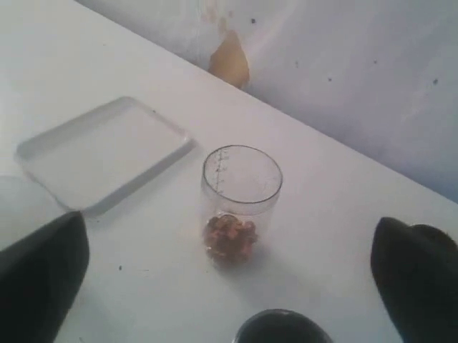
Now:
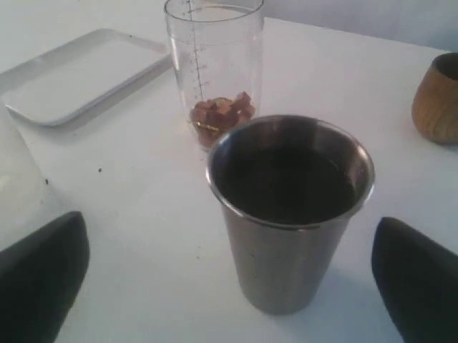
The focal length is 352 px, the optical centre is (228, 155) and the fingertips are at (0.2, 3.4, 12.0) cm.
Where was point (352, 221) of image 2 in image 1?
out of view
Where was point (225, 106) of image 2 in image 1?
[234, 228]
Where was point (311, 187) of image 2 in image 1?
out of view
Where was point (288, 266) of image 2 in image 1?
out of view
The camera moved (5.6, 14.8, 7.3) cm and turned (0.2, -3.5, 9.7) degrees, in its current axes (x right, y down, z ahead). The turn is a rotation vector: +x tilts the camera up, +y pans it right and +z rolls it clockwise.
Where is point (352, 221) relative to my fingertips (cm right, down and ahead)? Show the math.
In image 1: out of view, so can't triangulate
Depth by eye ~ 31.1 cm
Right of the camera = (x - centre x) * depth / focal length = (352 - 228) * 31.1 / 352 = 11.0 cm
Down from the camera = (y - centre y) * depth / focal length = (221 - 155) * 31.1 / 352 = 5.8 cm
Offset = (right, down, depth) - fingertips = (11.0, 5.8, 31.1) - (0.2, 3.4, 12.0) = (10.8, 2.4, 19.1) cm
If I closed now, would that point be between the fingertips? no
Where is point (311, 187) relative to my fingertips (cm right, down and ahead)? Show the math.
In image 1: out of view, so can't triangulate
Depth by eye ~ 22.8 cm
Right of the camera = (x - centre x) * depth / focal length = (311 - 228) * 22.8 / 352 = 5.4 cm
Down from the camera = (y - centre y) * depth / focal length = (187 - 155) * 22.8 / 352 = 2.1 cm
Offset = (right, down, depth) - fingertips = (5.4, 2.1, 22.8) - (0.2, 3.4, 12.0) = (5.2, -1.3, 10.8) cm
If I closed now, would that point be between the fingertips? no
